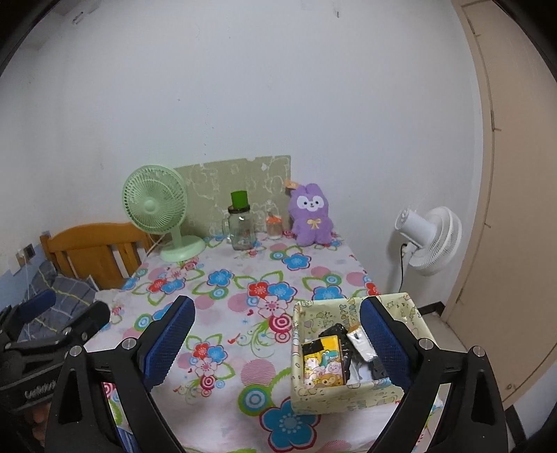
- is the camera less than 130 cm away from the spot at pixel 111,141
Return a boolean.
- True
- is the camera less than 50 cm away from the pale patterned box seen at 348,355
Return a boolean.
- True
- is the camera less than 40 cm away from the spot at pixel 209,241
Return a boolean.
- False
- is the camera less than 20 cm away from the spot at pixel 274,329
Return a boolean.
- False
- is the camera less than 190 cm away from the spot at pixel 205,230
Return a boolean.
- True
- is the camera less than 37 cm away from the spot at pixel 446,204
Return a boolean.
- False
